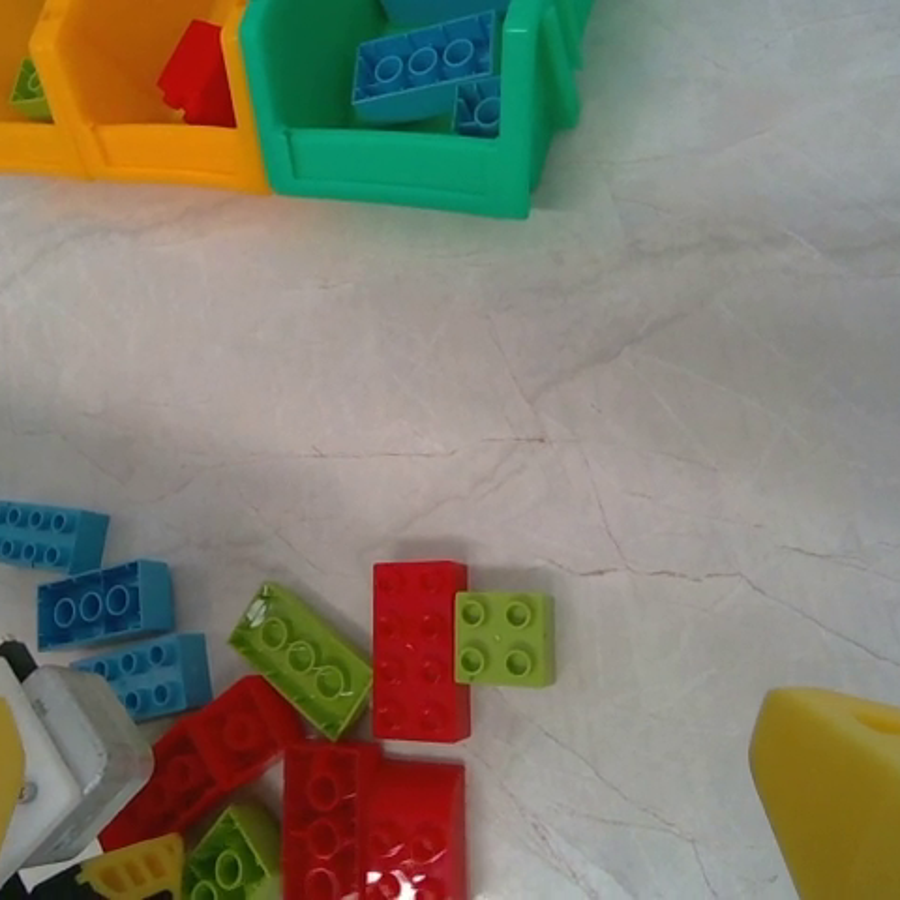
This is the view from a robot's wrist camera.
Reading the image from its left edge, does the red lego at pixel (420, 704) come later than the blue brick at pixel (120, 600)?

Yes.

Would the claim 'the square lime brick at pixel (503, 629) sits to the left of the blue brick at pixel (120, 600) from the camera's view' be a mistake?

Yes.

